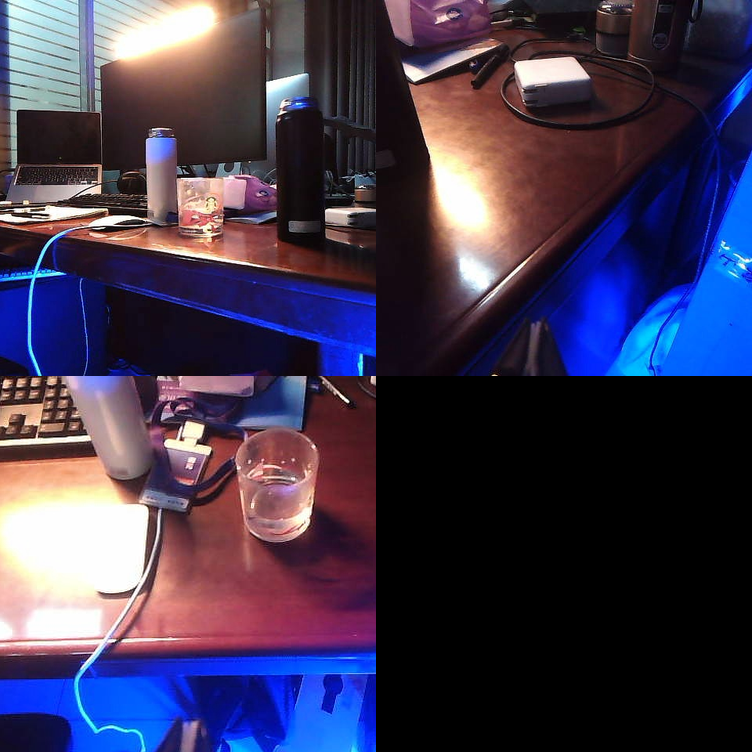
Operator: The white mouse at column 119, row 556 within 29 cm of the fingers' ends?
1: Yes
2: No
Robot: 2: No
